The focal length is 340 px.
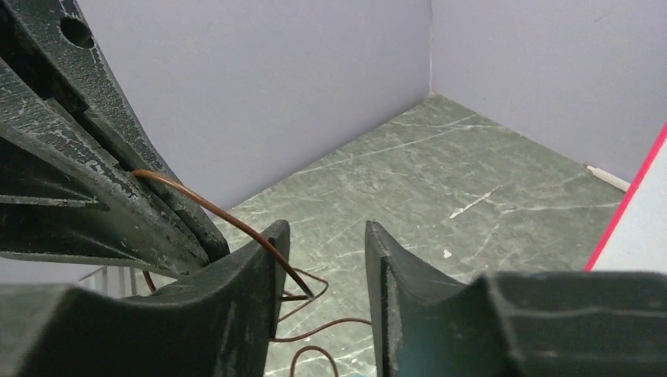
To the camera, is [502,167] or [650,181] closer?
[650,181]

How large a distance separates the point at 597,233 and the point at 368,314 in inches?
12.71

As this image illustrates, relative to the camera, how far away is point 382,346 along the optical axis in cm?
8.6

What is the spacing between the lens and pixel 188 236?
99mm

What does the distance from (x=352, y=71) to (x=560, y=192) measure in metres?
0.412

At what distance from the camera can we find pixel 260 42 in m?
0.543

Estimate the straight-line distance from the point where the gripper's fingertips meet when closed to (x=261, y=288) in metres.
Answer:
0.056

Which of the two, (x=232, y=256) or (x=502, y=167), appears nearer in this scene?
(x=232, y=256)

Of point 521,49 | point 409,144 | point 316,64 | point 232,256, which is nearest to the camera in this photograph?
point 232,256

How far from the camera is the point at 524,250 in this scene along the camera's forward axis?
17.98 inches

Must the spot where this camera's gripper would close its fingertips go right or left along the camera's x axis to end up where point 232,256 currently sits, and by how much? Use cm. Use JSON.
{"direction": "left", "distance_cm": 2.6}

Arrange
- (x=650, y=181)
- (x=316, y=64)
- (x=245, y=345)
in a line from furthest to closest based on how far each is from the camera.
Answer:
(x=316, y=64), (x=650, y=181), (x=245, y=345)

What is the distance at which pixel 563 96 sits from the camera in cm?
51.2

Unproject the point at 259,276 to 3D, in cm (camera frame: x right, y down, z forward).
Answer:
(-2.2, 2.5, 9.4)

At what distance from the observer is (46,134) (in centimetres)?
8.5

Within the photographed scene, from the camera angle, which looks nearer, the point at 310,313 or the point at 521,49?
the point at 310,313

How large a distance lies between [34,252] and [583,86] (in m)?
0.601

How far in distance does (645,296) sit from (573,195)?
1.843 feet

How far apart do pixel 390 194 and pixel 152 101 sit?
0.400 m

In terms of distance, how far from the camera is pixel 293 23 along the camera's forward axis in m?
0.553

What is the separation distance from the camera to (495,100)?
635mm

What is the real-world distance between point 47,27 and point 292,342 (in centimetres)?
42.7

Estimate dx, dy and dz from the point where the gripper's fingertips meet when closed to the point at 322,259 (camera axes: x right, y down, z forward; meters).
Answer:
(-0.020, 0.092, 0.372)

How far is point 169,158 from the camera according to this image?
0.563 metres

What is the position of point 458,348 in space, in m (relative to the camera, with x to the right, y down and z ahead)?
(0.015, 0.020, 0.041)

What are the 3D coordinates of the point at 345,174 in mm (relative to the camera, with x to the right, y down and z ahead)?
(11, -23, 644)

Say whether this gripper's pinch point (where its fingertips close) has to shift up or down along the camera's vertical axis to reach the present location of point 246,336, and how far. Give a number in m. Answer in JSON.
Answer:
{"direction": "down", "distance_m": 0.017}
